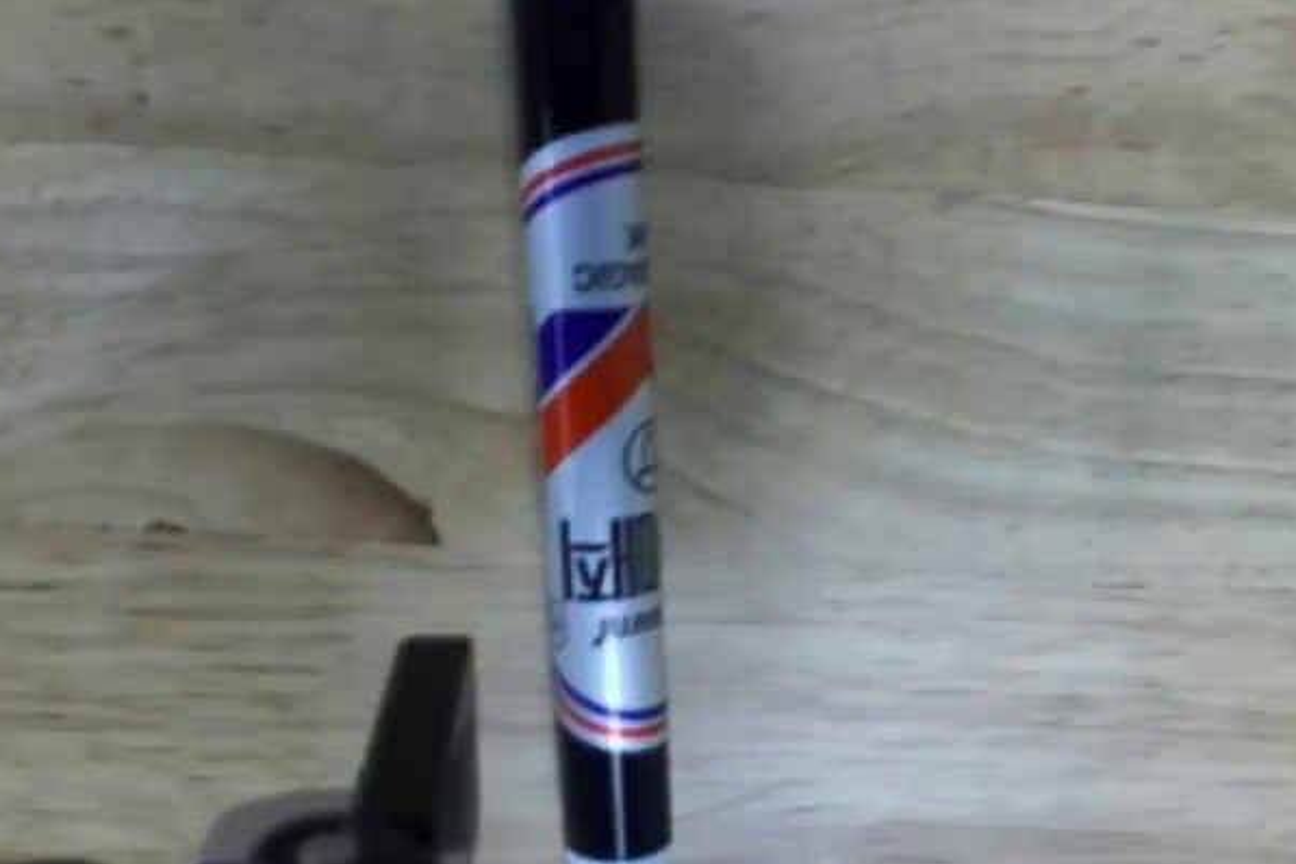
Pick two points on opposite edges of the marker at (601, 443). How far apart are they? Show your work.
Real size ≈ 1.5 cm
Edge pixels: (538, 447), (655, 441)
Size in the image = sqrt((655 - 538)^2 + (447 - 441)^2) = 117 px
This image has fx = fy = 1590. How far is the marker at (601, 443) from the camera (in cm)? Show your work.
Depth = focal length * real size / size in the image = 1590 * 1.5 / 117 = 20.4 cm
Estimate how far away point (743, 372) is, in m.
0.21
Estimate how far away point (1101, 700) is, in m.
0.22
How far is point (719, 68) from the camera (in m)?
0.20
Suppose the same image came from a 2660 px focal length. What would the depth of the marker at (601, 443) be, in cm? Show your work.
Depth = focal length * real size / size in the image = 2660 * 1.5 / 117 = 34.1 cm
